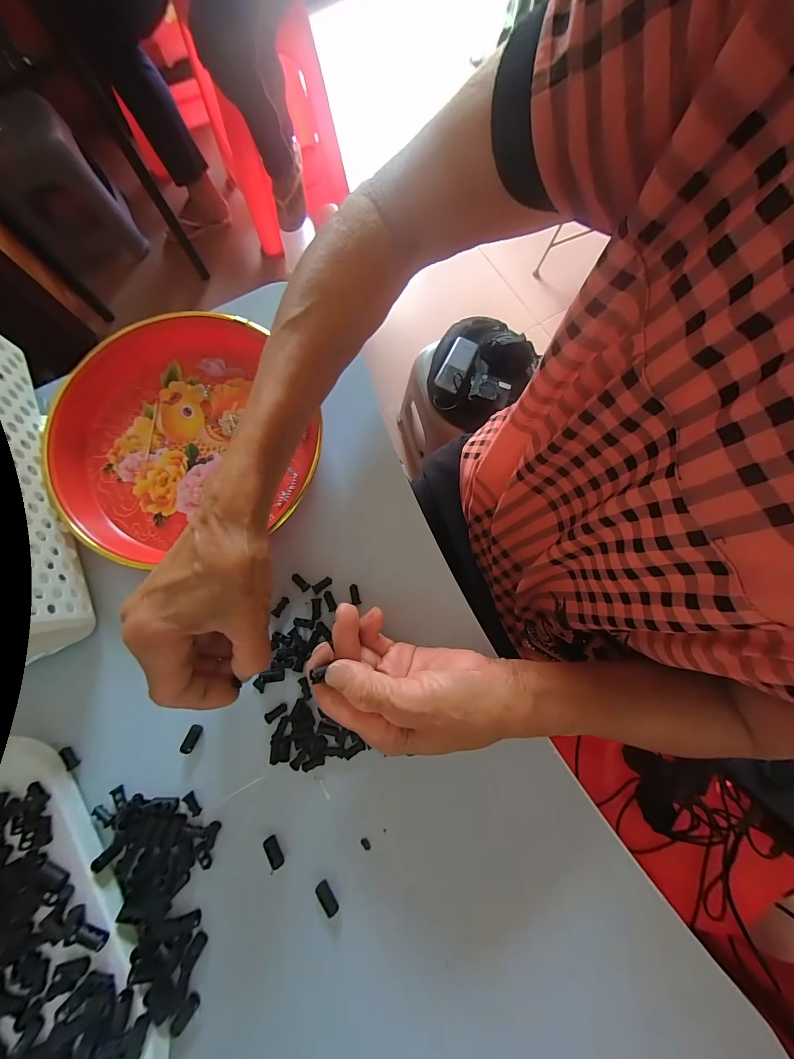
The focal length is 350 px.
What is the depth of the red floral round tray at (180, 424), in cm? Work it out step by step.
Edges: (41, 439), (321, 439)
Real size ~ 23.8 cm
Size in the image = 321 - 41 = 280 px
Distance = focal length * real size / size in the image = 350 * 23.8 / 280 = 29.8 cm
